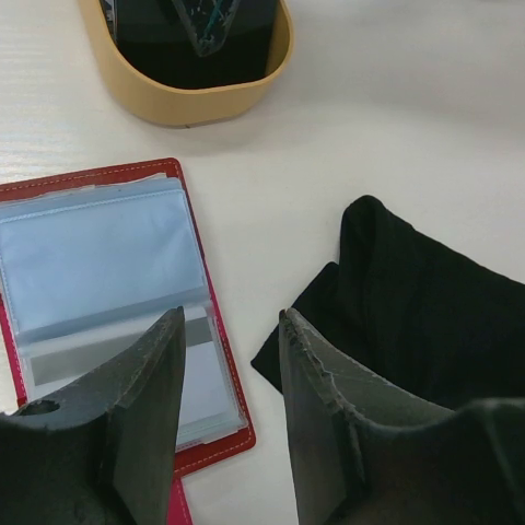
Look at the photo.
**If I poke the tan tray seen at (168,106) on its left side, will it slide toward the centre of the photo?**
yes

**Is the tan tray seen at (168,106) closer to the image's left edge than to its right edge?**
yes

